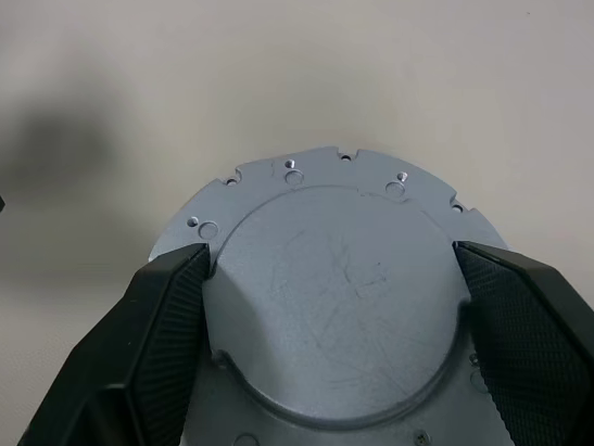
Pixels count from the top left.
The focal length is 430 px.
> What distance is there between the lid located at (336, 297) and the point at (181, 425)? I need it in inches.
1.5 in
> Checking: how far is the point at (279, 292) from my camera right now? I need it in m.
0.090 m
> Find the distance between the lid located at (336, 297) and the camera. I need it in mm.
90 mm
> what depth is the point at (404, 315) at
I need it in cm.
8.9 cm
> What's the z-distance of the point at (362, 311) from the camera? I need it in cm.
8.9 cm
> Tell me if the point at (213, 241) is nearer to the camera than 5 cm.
no
